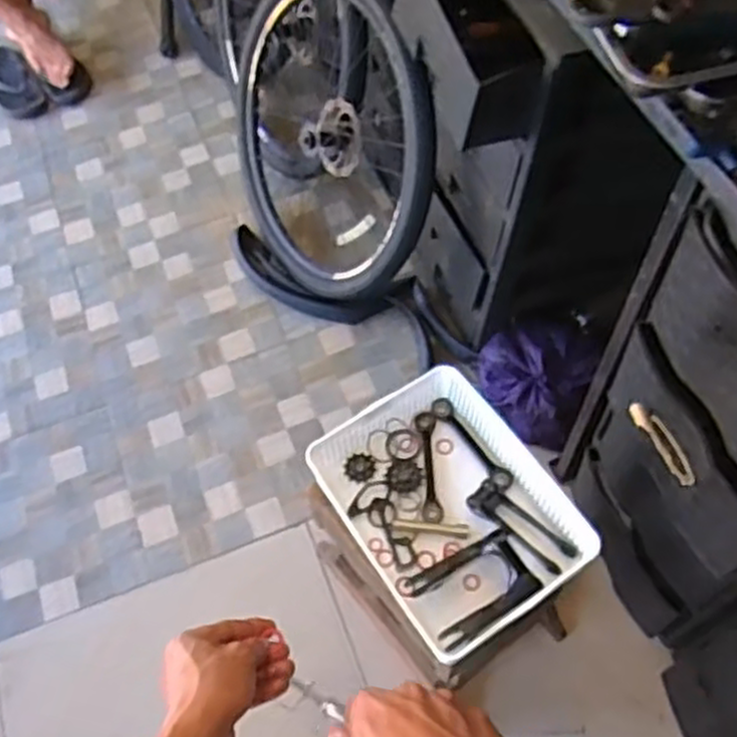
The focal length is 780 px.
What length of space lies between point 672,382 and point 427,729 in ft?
2.040

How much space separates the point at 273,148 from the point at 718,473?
1296mm

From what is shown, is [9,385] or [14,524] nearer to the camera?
[14,524]

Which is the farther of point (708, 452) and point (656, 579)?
point (656, 579)

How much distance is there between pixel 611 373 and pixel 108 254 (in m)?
1.249

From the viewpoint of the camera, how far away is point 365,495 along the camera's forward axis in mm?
1069

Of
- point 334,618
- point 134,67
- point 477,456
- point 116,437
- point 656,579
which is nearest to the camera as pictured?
point 477,456

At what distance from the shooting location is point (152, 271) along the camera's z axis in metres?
1.831

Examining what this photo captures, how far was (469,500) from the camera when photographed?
3.461ft

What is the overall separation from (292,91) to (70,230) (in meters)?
0.638

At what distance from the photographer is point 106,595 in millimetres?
1431

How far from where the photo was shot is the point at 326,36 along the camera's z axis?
1.728 m

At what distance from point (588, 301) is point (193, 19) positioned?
146.2cm

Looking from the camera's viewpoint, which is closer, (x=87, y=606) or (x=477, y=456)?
(x=477, y=456)

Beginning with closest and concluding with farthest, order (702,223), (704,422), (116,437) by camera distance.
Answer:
(702,223)
(704,422)
(116,437)

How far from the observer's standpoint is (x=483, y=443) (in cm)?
109.7

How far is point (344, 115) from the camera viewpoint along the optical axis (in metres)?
1.564

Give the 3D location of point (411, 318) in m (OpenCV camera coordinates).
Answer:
(0.094, -0.109, 1.711)

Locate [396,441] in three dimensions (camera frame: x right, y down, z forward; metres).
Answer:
(0.040, 0.104, 1.116)

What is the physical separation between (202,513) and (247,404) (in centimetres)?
25.0

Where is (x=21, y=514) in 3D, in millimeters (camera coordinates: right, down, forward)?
(-688, 290, 1542)

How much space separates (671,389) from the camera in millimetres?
933

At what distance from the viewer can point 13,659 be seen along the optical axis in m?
1.388
